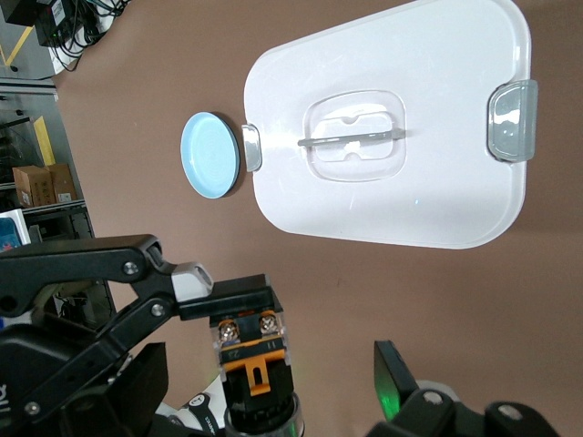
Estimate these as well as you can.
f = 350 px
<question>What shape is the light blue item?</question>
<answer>Round, like a disc</answer>
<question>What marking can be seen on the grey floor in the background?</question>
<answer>There are strips of yellow on the grey floor.</answer>
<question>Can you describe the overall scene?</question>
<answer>A brown surface holds a large white plastic lid or container with grey clips and a small light blue disc beside it. Black robotic parts, one with an orange piece, reach in from the bottom. Cables, cardboard boxes and other equipment are visible off to the left.</answer>
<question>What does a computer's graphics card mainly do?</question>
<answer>It processes and renders images so they can be shown on a display.</answer>
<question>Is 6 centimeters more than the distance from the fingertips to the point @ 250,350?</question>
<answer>Yes.</answer>
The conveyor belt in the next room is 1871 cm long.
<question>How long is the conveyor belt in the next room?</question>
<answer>1871 cm</answer>
